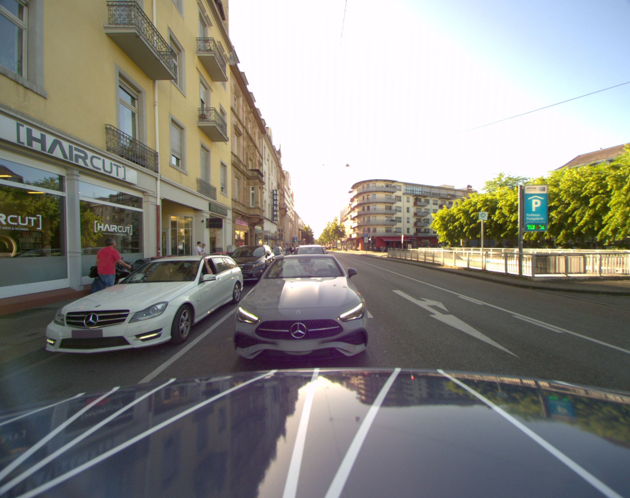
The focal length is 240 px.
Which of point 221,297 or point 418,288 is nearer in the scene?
point 221,297

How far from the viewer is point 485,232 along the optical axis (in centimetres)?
2765

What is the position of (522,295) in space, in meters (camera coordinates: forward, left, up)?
(7.97, -6.96, -1.57)

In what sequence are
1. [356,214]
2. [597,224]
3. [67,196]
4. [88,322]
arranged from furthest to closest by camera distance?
[356,214], [597,224], [67,196], [88,322]

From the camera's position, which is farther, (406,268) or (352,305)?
(406,268)

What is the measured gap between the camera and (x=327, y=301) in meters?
3.46

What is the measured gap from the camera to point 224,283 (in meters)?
5.96

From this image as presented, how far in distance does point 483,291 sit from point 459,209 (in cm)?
2519

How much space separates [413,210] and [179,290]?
68.6m

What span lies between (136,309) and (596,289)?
1313 centimetres

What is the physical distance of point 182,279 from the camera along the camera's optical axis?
21.0 feet

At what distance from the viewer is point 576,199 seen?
58.0ft

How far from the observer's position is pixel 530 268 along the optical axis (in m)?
9.62

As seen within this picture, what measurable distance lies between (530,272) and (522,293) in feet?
6.64

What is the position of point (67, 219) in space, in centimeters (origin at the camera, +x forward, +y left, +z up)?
(667, 682, 81)

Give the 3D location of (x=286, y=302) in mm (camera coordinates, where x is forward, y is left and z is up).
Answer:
(3340, 402, -749)

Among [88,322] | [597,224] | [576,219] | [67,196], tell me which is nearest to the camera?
[88,322]

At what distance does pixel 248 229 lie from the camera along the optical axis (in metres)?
23.4

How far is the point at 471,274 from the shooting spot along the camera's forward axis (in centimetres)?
1261

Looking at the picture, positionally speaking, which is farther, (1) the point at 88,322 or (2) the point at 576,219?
(2) the point at 576,219

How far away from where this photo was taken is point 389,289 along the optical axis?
8.88 meters

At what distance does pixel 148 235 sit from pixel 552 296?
586 inches

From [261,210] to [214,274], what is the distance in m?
19.8
